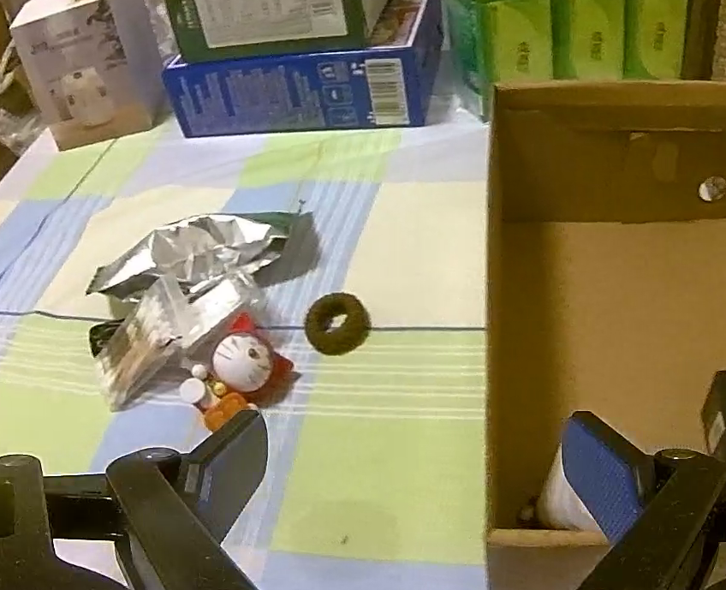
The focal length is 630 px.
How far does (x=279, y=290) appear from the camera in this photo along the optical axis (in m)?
0.50

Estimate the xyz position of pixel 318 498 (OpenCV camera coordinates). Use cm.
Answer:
(-2.8, 12.2, 37.2)

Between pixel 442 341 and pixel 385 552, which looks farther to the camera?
pixel 442 341

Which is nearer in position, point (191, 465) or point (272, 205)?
point (191, 465)

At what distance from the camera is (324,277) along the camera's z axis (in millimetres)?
507

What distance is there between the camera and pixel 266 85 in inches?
24.93

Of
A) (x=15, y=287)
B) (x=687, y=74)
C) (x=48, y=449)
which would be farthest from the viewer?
(x=687, y=74)

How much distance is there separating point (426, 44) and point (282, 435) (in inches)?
17.24

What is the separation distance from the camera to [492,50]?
573 mm

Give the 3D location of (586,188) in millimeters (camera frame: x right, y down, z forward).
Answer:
(172, -82, 472)

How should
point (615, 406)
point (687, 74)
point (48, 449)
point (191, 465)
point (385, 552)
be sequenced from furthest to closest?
point (687, 74)
point (48, 449)
point (615, 406)
point (385, 552)
point (191, 465)

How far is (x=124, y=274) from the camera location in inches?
19.38

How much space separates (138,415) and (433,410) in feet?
0.69

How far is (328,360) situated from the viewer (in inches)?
17.62

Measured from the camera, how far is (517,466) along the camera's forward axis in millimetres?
358

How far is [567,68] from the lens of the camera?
23.50 inches

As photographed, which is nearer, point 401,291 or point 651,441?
point 651,441

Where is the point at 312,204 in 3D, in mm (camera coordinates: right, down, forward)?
(-46, -81, 575)

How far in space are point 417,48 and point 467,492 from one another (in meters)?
0.43

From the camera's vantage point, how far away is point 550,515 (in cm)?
28.2

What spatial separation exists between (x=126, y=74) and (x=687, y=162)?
0.59 m

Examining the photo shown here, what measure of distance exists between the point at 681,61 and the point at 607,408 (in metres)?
0.45

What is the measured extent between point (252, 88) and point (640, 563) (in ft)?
2.11
